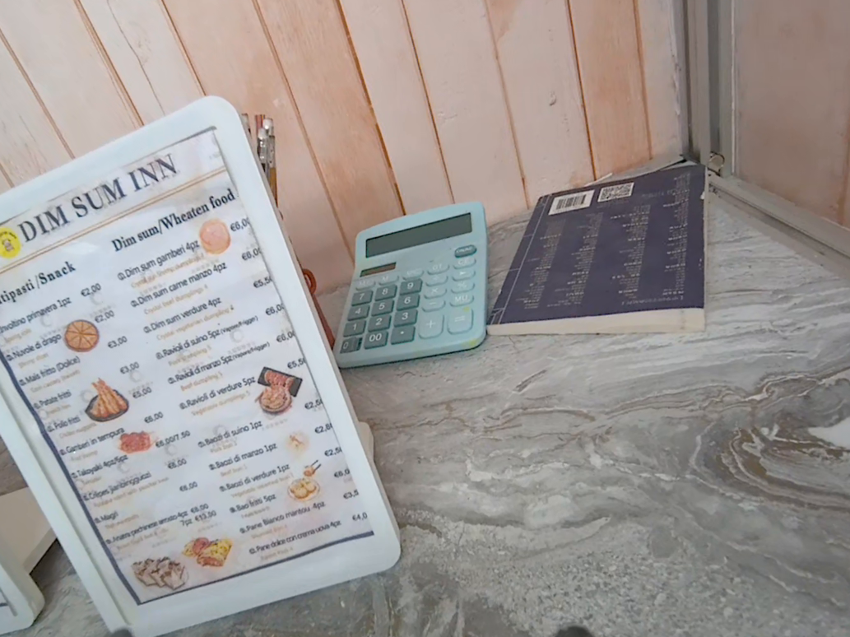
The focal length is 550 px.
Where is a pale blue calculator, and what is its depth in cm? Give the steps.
Pixel: (415, 303)
Endpoints: (350, 291), (486, 276)
Size in the image = √((486 - 350)² + (291 - 276)²) = 137 px
True size ≈ 11.7 cm
Depth = focal length · true size / size in the image = 550 · 11.7 / 137 = 47.0 cm
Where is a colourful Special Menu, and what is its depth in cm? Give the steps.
Pixel: (118, 289)
Endpoints: (76, 192), (238, 575)
Size in the image = √((238 - 76)² + (575 - 192)²) = 416 px
True size ≈ 19.7 cm
Depth = focal length · true size / size in the image = 550 · 19.7 / 416 = 26.0 cm
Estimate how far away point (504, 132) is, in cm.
52.6
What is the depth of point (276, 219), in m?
0.25
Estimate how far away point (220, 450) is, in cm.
28.3
